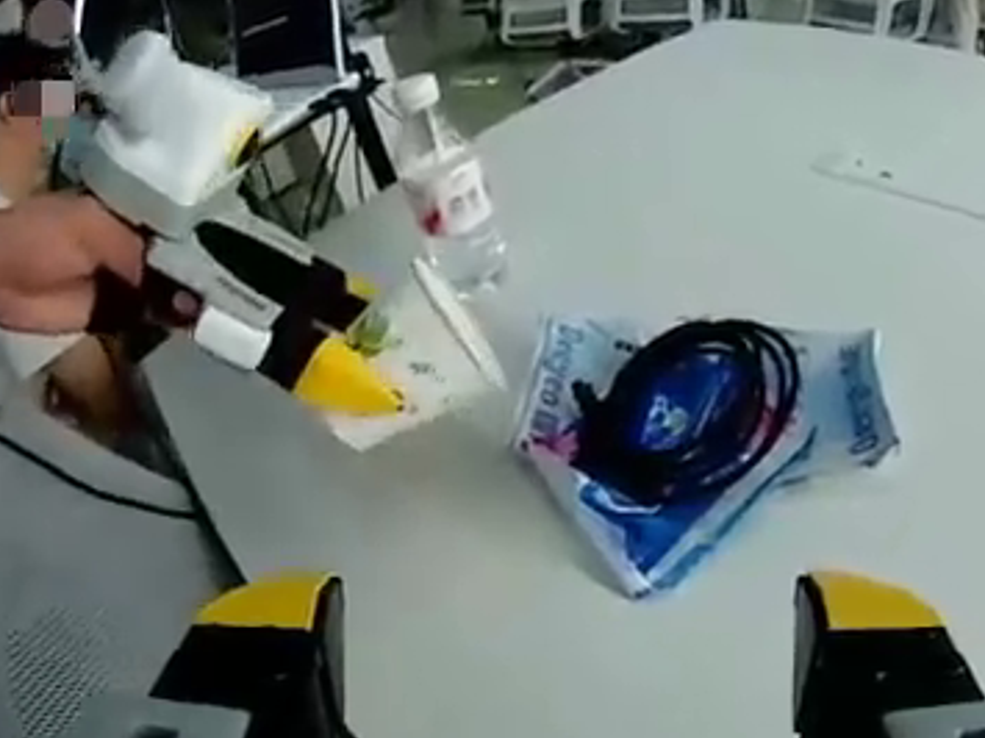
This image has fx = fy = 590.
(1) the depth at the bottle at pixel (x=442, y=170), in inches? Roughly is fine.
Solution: 15 inches
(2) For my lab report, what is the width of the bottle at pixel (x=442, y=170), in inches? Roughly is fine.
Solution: 2 inches
